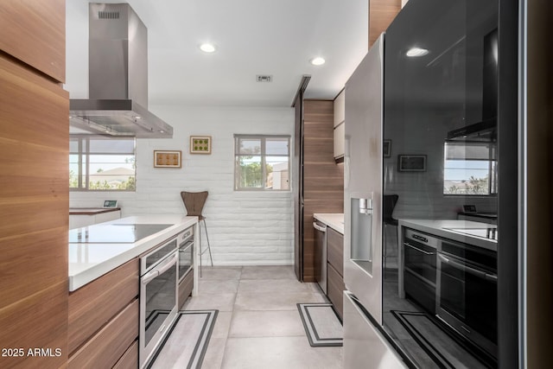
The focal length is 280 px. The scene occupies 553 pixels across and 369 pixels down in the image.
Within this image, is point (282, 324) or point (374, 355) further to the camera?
point (282, 324)

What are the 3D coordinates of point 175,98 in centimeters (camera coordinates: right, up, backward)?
(-141, 120, -392)

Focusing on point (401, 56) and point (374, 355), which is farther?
point (374, 355)

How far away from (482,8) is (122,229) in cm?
232

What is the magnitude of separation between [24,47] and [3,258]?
52 cm

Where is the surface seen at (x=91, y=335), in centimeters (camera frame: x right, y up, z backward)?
(-75, -61, -114)

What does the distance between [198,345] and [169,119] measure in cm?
323

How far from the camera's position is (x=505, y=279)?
0.42 metres

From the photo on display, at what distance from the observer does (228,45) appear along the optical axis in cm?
238

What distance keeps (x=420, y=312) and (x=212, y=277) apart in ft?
11.2

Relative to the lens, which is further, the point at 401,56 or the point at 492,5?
the point at 401,56

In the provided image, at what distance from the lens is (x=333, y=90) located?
3.45 m

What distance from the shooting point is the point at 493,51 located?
430mm

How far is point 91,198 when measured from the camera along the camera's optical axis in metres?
4.18

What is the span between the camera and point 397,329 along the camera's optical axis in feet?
2.53

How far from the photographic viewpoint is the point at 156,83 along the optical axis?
3.31 meters

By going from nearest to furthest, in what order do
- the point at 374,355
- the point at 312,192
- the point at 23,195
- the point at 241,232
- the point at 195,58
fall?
the point at 23,195
the point at 374,355
the point at 195,58
the point at 312,192
the point at 241,232

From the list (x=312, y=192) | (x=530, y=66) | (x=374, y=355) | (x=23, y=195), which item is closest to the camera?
(x=530, y=66)

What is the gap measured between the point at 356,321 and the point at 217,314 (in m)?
1.93

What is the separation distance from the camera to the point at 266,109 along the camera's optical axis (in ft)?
14.2

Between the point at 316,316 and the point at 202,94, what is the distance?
9.78 ft

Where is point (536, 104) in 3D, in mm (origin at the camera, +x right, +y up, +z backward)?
(373, 116, -403)

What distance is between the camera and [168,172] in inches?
167
